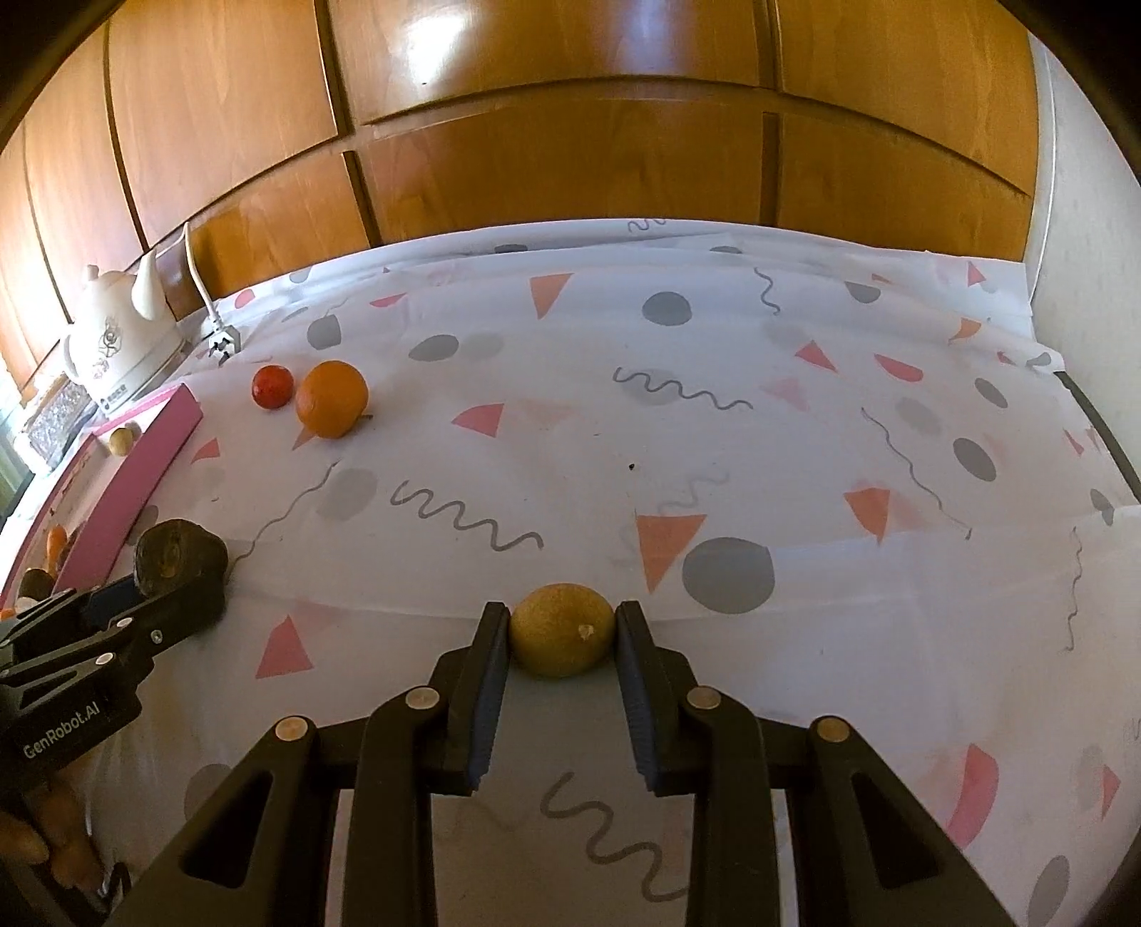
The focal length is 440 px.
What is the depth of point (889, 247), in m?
0.295
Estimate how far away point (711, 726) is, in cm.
6.9
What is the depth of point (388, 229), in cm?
35.6
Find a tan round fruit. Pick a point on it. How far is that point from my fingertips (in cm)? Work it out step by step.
Where the fingertips would meet: at (563, 617), depth ≈ 12.9 cm
Tan round fruit: at (560, 632), depth ≈ 10.7 cm
Forward = object depth − fingertip depth = 10.7 − 12.9 = -2.2 cm
Right of the fingertips ≈ -0.1 cm
Down from the fingertips ≈ -0.2 cm
Straight-line distance = √(forward² + right² + down²) = √((-2.2)² + (-0.1)² + (-0.2)²) = 2.2 cm
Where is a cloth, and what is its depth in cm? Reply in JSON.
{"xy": [833, 465], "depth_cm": 15.5}
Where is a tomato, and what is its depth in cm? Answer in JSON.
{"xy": [271, 387], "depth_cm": 21.9}
